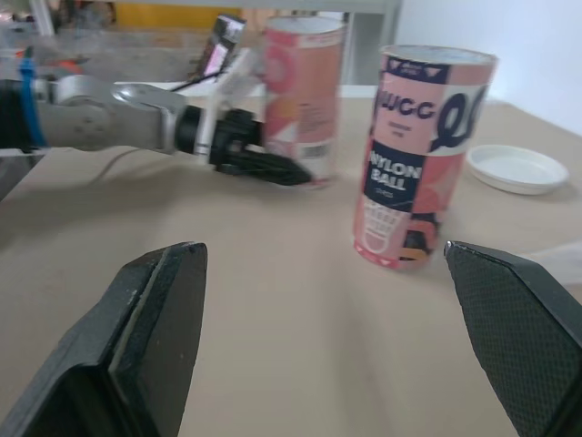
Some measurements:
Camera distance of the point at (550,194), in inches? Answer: About 15.2 in.
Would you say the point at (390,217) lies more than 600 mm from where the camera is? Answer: No.
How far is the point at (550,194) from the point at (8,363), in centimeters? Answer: About 48.6 cm.
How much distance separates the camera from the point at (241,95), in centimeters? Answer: About 33.0 cm.
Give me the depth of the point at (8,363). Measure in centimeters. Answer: About 18.6 cm.
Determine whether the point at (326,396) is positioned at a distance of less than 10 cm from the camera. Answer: No.
